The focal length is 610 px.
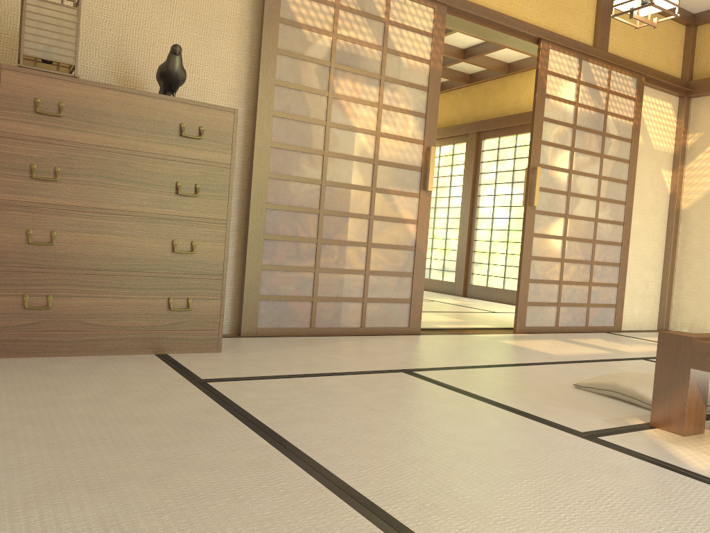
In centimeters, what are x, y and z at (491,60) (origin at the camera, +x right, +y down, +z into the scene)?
(169, -255, 764)

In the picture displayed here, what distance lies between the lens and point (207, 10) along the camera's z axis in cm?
346

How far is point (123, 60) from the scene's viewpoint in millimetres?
3243

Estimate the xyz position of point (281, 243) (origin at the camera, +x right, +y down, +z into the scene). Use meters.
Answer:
(-0.44, -0.14, 3.68)

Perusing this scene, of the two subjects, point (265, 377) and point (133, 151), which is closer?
point (265, 377)

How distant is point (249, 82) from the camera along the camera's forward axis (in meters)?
3.61

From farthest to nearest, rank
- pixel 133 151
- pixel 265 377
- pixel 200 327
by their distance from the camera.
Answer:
pixel 200 327 → pixel 133 151 → pixel 265 377

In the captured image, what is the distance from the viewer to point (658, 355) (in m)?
2.24

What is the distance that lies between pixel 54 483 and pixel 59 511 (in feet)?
0.49

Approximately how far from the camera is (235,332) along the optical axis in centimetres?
368

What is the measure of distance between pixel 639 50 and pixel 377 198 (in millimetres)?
3181

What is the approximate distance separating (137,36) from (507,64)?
5.63 m

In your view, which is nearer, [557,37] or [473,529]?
[473,529]

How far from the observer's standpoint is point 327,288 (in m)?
3.87

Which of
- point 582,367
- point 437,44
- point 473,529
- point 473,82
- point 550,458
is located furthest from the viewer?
point 473,82

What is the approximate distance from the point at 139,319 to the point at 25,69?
1144mm

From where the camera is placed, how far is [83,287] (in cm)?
267

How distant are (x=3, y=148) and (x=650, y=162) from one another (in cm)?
527

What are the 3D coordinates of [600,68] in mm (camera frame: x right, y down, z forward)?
(2026, -1636, 5083)

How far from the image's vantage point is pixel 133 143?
8.99 feet

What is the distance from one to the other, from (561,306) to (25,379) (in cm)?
403

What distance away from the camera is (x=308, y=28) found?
3673 mm

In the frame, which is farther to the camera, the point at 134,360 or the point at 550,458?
the point at 134,360
